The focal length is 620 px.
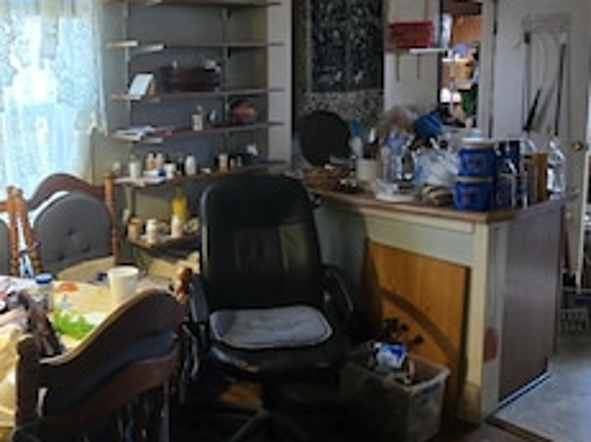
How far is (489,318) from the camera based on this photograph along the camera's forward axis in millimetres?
2696

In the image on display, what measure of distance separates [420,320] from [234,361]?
0.96 meters

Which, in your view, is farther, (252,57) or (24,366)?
(252,57)

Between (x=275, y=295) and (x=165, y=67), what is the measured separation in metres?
1.26

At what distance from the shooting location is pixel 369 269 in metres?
3.04

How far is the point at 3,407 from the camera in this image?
131cm

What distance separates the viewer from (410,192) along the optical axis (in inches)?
117

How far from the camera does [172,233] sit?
119 inches

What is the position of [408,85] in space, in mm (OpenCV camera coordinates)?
(766, -981, 4437)

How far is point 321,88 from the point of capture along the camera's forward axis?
3736 millimetres

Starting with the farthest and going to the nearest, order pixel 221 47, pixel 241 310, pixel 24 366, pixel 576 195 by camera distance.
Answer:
pixel 576 195 → pixel 221 47 → pixel 241 310 → pixel 24 366

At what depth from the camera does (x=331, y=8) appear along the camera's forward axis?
12.2ft

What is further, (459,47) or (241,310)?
(459,47)

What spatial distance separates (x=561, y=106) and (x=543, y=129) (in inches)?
7.9

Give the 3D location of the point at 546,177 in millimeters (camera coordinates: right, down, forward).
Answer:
(1095, -213, 2908)

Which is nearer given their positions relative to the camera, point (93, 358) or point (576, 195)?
point (93, 358)

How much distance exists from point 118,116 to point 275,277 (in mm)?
1138

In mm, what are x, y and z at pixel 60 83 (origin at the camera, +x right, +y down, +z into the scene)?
(-1078, -632, 2675)

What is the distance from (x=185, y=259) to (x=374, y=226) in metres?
0.93

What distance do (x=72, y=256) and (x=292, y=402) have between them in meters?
1.14

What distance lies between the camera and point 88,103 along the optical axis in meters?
2.79

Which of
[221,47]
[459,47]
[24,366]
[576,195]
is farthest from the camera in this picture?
[459,47]

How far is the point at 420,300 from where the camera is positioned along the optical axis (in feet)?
9.38
